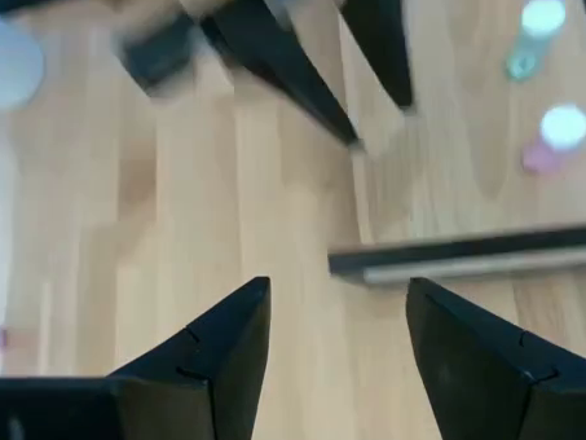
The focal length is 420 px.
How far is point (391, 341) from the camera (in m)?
0.36
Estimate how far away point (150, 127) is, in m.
0.47
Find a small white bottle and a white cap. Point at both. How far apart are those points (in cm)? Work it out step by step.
Small white bottle: at (542, 17), depth ≈ 27.8 cm
White cap: at (564, 123), depth ≈ 26.0 cm
Offset across the image ≈ 7.6 cm
Depth offset = 27.8 - 26.0 = 1.8 cm
Distance = √(offset across the image² + depth offset²) = √(7.6² + 1.8²) = 7.8 cm
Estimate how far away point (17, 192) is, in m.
0.49
